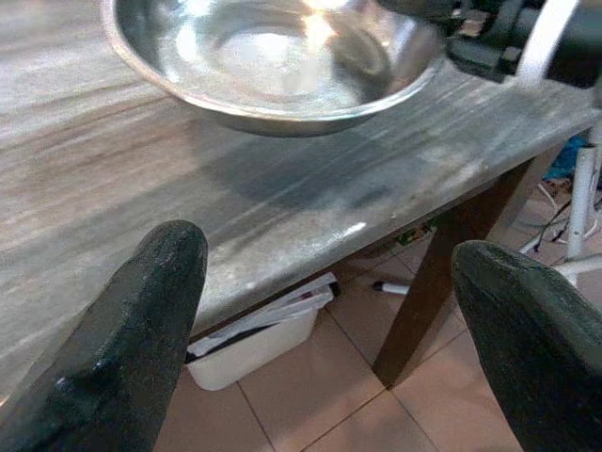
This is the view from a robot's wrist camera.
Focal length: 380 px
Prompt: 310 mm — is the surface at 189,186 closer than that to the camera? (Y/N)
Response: Y.

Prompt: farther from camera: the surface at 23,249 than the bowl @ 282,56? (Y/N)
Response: N.

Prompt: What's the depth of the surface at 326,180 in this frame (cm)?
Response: Maybe 21.9 cm.

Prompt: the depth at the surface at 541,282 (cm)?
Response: Depth: 7.2 cm.

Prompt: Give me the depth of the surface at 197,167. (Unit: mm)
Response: Roughly 215 mm.

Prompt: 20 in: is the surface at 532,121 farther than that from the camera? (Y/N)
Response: N.

